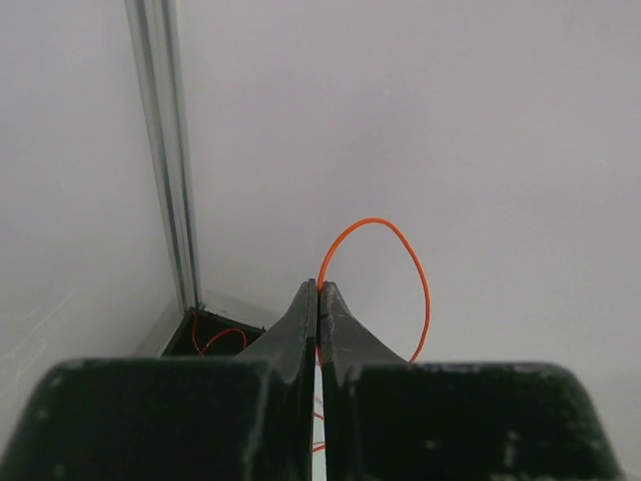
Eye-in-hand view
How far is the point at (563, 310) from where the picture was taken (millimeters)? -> Depth: 442 mm.
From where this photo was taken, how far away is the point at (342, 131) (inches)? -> Around 15.1 in.
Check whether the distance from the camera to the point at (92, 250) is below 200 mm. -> Nope.
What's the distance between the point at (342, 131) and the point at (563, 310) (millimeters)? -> Approximately 321 mm.
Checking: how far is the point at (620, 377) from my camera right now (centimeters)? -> That's 48.3 cm.
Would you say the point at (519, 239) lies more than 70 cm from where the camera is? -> Nope.
